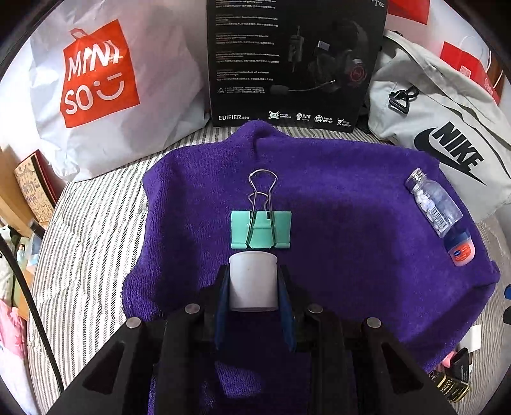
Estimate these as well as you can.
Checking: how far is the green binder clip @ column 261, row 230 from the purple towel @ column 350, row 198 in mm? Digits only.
96
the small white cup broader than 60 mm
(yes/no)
no
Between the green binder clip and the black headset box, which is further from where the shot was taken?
black headset box
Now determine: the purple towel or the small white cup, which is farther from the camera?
purple towel
